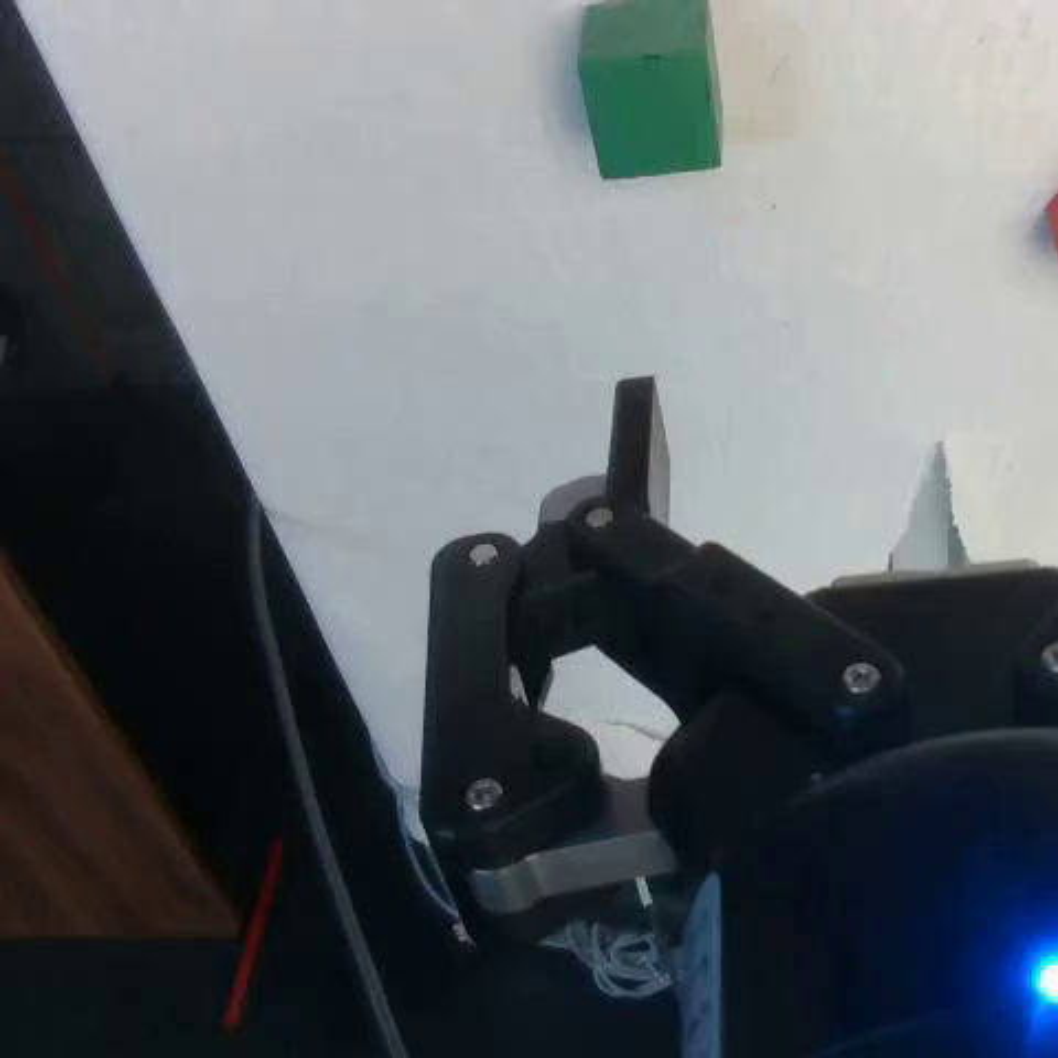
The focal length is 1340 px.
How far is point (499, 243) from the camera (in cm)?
61.4
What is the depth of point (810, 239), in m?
0.607
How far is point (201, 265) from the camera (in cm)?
62.9
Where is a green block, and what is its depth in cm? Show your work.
Location: (649, 78)
Opposite edges: (581, 93), (717, 79)
Size in the image = √((717 - 581)² + (93 - 79)²) = 137 px
Actual size ≈ 5.2 cm
Distance = focal length × actual size / size in the image = 1340 × 5.2 / 137 = 50.9 cm
